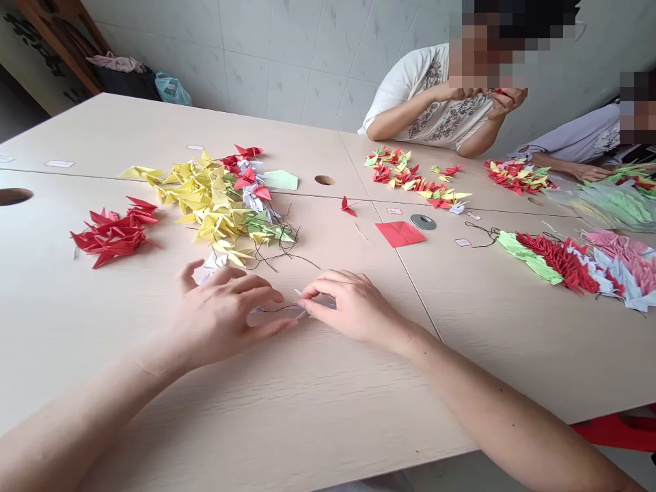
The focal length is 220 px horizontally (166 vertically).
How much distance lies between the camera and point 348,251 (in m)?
0.379

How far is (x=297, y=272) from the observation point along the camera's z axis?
0.326 metres

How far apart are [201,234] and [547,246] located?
745 millimetres

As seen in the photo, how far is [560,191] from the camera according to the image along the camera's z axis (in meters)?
0.885

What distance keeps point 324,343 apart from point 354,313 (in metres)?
0.089

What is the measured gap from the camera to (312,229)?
0.396 m

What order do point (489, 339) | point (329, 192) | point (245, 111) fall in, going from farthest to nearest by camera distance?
point (245, 111)
point (329, 192)
point (489, 339)

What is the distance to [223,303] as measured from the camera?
0.193 m

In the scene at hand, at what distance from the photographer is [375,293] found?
244 millimetres

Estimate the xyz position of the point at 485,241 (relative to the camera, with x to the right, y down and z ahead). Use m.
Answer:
(0.364, -0.013, 0.519)

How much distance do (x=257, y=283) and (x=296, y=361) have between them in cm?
12.5

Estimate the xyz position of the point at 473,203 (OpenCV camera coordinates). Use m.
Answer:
(0.437, -0.171, 0.675)

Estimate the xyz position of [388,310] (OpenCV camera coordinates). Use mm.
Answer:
(62, 88, 224)

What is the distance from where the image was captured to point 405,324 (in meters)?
0.220

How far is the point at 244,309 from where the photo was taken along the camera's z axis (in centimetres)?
19.9

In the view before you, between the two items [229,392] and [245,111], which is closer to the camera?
[229,392]

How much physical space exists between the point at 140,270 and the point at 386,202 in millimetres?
511

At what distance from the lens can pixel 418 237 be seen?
17.68 inches

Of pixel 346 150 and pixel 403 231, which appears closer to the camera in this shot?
pixel 403 231

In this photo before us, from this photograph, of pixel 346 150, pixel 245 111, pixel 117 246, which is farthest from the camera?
pixel 245 111

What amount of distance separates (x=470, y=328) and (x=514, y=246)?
0.318 meters

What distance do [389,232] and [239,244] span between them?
0.289 meters

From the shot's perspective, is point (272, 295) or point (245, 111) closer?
point (272, 295)
